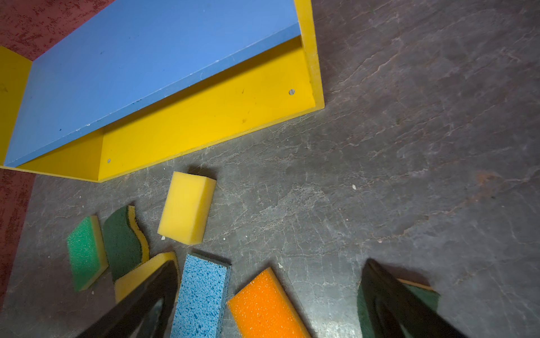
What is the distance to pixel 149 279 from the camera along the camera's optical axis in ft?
0.26

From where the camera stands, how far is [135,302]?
0.07m

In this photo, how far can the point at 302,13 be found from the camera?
0.15 m

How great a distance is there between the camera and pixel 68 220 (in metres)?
0.45

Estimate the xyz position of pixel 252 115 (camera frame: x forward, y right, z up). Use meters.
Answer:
(0.315, -0.022, 0.078)

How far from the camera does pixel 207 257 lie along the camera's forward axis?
0.30m

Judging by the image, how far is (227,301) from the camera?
27.3cm

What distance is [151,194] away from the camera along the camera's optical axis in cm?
37.2

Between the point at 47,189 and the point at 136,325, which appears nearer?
the point at 136,325

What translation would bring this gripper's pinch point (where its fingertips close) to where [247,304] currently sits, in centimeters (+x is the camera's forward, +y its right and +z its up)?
(14.7, -2.4, -11.5)

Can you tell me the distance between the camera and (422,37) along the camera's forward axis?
0.26m

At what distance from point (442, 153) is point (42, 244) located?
81.8 cm

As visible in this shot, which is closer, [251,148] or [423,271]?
[423,271]

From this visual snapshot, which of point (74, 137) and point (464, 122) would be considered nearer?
point (464, 122)

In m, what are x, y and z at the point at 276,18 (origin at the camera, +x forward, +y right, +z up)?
(0.168, 0.009, 0.121)

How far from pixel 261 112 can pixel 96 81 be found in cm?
23.1

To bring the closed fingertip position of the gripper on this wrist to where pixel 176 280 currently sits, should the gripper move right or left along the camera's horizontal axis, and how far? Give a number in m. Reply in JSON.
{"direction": "left", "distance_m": 0.047}

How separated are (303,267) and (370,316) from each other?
0.17 meters

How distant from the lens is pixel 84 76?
0.900 ft

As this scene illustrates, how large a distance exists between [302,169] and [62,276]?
559 mm

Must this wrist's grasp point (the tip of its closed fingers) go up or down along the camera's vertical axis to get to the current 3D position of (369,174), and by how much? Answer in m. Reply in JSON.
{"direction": "up", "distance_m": 0.040}

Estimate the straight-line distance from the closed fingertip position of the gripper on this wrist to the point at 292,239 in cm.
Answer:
17.4

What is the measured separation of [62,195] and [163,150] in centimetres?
35.0

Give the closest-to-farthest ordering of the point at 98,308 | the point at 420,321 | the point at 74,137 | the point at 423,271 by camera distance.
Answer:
the point at 420,321, the point at 423,271, the point at 74,137, the point at 98,308

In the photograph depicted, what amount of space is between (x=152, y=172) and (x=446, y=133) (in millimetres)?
476

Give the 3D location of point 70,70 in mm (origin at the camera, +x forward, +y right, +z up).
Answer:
(295, -307, 138)

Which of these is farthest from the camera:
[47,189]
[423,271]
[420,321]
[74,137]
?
[47,189]
